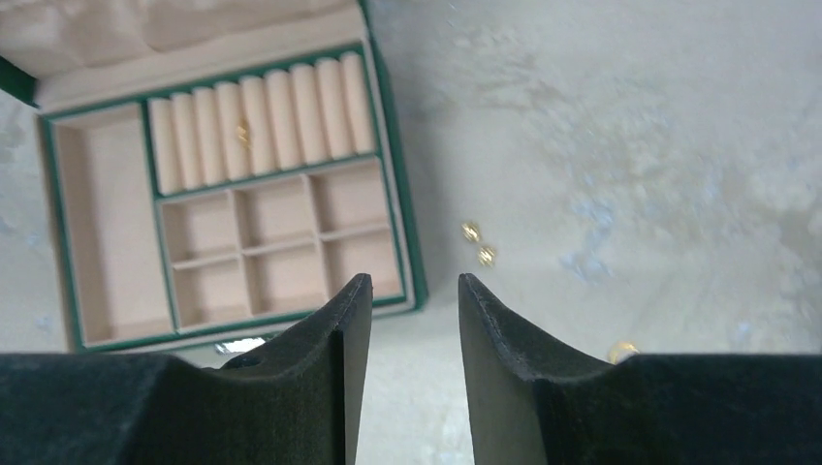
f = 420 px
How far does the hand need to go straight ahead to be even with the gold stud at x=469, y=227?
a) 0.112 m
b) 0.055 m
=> a)
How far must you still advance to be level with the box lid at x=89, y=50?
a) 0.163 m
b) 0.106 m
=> a)
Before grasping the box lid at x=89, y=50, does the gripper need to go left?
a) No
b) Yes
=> b)
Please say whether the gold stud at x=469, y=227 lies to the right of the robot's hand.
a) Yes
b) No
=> a)
